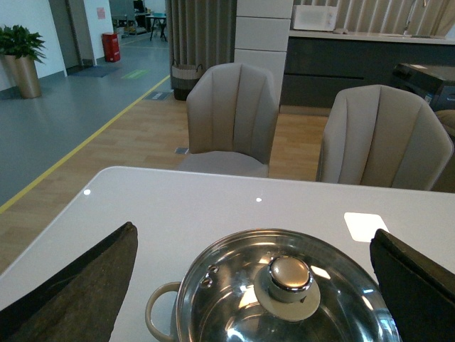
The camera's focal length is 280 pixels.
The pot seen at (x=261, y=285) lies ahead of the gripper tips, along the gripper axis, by 12.1 cm.
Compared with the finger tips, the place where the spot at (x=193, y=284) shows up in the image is lower.
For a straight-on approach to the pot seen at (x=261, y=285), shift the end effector 2.8 cm right and 17.8 cm down.
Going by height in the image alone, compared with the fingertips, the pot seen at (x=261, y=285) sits lower.
